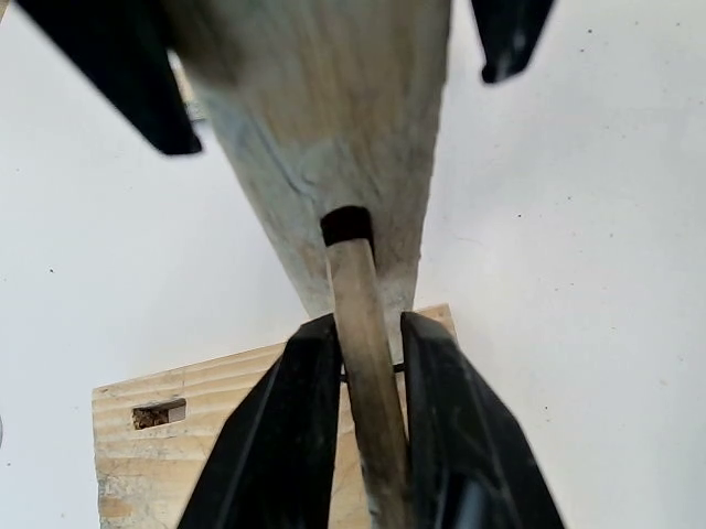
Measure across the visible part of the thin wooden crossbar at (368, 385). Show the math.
Physical size ~ 1.1 cm
Edges: (349, 389), (395, 381)
Apparent size = sqrt((395 - 349)**2 + (389 - 381)**2) = 47 px
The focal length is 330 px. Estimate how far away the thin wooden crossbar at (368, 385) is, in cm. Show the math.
Distance from the camera = focal length * physical size / apparent size = 330 * 1.1 / 47 = 7.7 cm
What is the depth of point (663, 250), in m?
0.193
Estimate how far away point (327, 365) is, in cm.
7.9
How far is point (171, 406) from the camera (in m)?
0.192
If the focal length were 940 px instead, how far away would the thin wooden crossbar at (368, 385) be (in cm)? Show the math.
Distance from the camera = focal length * physical size / apparent size = 940 * 1.1 / 47 = 22.0 cm
